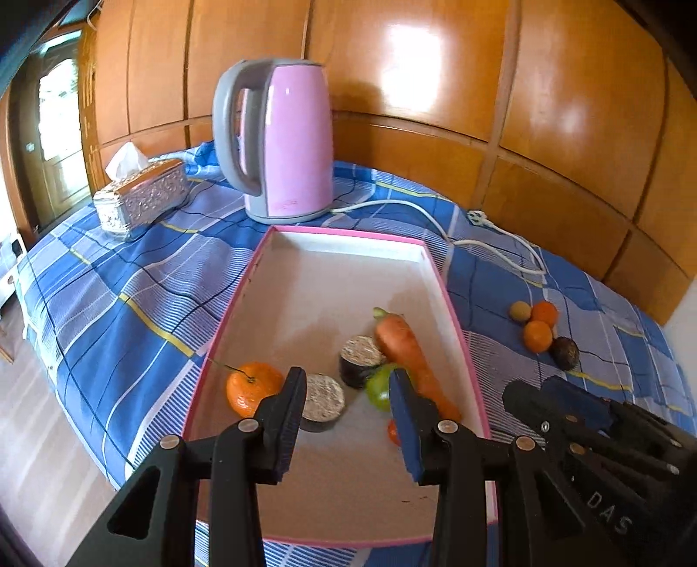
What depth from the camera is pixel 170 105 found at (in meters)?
0.483

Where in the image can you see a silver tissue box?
(140, 201)

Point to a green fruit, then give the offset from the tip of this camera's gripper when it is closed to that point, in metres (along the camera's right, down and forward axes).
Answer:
(378, 389), offset (0.021, 0.019, 0.032)

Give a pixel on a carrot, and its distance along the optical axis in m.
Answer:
(407, 349), 0.188 m

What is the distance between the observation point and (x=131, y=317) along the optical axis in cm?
20.6

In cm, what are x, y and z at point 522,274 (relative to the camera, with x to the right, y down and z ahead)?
(26.0, -4.2, 33.1)

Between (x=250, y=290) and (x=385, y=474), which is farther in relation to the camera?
(x=250, y=290)

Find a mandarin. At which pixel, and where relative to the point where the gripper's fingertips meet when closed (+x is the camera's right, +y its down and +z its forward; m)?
(253, 386), offset (-0.055, 0.015, 0.017)

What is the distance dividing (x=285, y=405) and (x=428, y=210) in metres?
0.446

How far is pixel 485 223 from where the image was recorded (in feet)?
1.449

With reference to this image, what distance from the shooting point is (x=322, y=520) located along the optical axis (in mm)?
118

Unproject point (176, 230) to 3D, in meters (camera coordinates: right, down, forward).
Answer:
(-0.268, -0.116, 0.351)

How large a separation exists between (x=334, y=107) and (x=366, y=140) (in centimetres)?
9.5

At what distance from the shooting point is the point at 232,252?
305 mm

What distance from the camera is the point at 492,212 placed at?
44.8 centimetres

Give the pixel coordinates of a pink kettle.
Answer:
(279, 140)

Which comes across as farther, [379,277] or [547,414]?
[379,277]

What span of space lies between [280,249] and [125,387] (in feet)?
0.730

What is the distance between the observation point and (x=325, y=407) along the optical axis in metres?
0.150

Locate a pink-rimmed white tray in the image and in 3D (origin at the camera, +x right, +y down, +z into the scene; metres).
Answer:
(349, 233), at (0.004, -0.080, 0.303)

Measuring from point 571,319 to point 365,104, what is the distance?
50.4cm

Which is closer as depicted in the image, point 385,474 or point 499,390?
point 385,474

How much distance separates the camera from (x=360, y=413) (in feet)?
0.571
